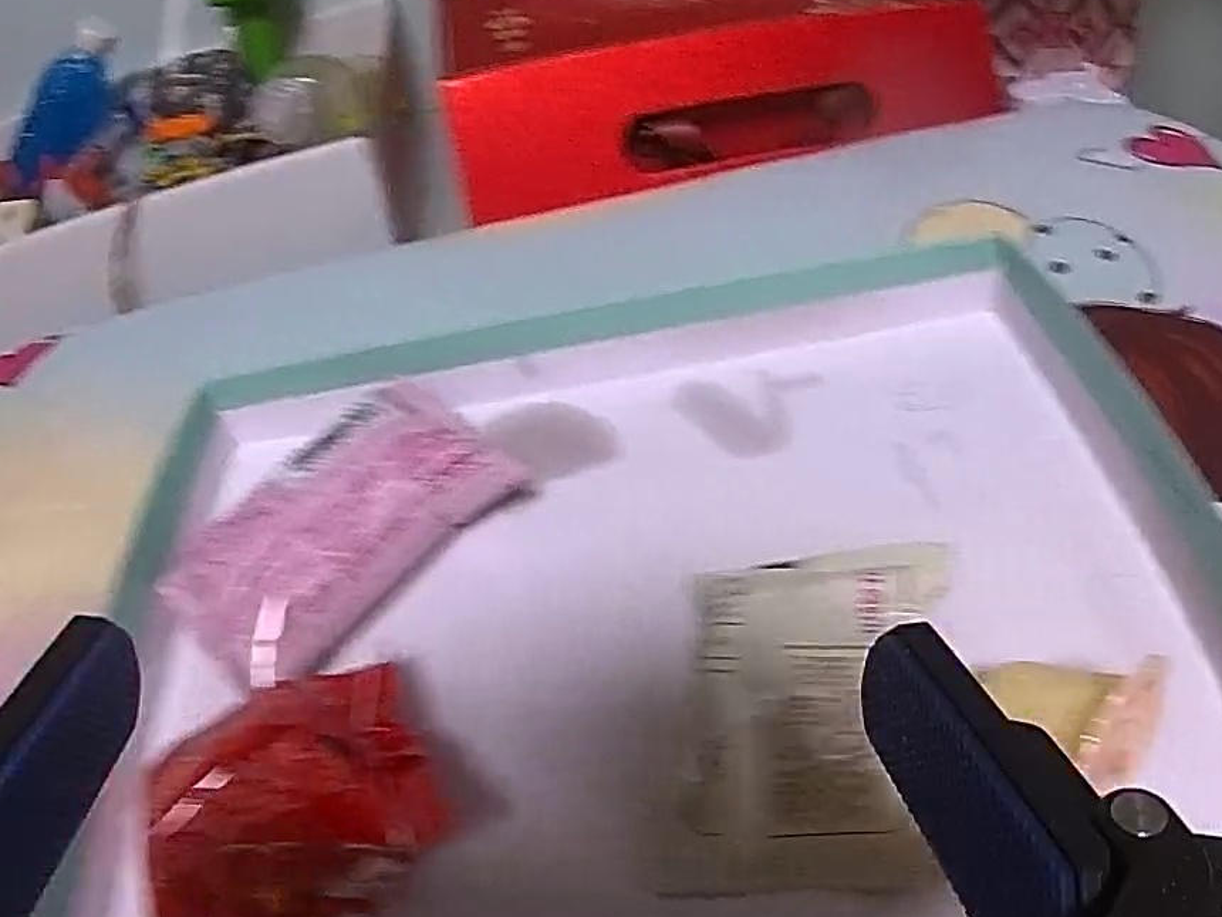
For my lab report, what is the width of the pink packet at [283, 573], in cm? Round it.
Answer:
5 cm.
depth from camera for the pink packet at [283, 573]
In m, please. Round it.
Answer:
0.22 m.
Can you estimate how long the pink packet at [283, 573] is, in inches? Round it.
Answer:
4 in.
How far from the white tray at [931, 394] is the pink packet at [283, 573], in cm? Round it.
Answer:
20 cm.
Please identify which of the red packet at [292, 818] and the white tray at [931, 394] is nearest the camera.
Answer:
The red packet.
